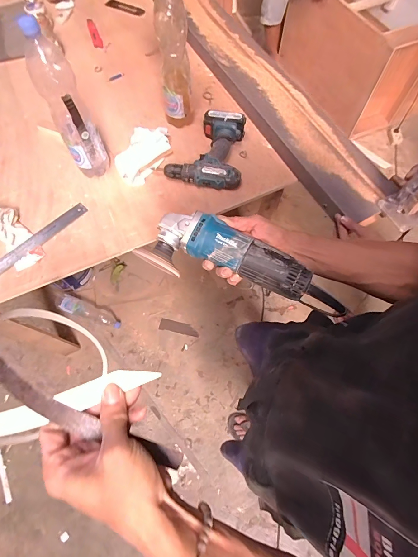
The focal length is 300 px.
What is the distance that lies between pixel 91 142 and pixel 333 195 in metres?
0.62

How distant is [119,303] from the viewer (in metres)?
1.53

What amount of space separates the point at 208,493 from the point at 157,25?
1544 millimetres

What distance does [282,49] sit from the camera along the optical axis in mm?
2110

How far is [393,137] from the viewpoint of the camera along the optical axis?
80.49 inches

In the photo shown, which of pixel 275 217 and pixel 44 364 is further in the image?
pixel 275 217

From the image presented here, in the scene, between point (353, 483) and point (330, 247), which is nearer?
point (353, 483)

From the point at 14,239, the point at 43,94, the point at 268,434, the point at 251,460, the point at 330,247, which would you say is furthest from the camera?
the point at 14,239

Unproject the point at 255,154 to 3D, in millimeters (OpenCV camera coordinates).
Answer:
(129, -346, 843)

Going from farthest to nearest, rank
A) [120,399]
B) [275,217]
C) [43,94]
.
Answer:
[275,217]
[43,94]
[120,399]

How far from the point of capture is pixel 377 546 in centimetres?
20.6

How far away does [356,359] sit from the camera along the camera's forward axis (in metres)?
0.31

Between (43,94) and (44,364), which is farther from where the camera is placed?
(44,364)

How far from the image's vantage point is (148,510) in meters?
0.24

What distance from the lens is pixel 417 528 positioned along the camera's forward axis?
0.593ft

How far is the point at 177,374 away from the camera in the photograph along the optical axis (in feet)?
4.63

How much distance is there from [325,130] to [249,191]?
26.0cm

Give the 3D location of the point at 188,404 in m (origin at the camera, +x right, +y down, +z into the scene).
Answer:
(-0.095, 0.575, 1.348)

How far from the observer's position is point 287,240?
0.47 m

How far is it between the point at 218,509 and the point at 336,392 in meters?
1.17

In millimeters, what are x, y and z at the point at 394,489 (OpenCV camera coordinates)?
(126, 143, 203)

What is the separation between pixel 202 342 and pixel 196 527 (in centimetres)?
121.3

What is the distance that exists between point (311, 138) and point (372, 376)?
0.69m
